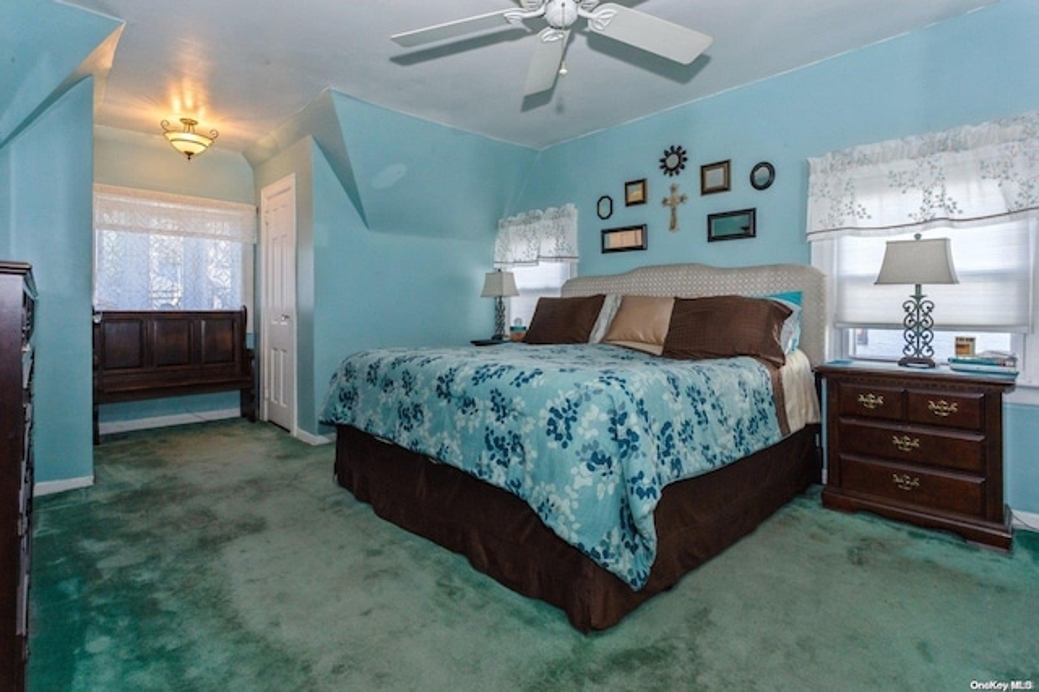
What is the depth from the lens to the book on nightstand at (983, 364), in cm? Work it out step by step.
Edges: (947, 359), (1016, 365)
True span across the view ≈ 31.3 cm
Apparent span = √((1016 − 947)² + (365 − 359)²) = 69 px
Focal length ≈ 540 px
Distance from the camera = focal length × true span ÷ apparent span = 540 × 31.3 ÷ 69 = 245.0 cm
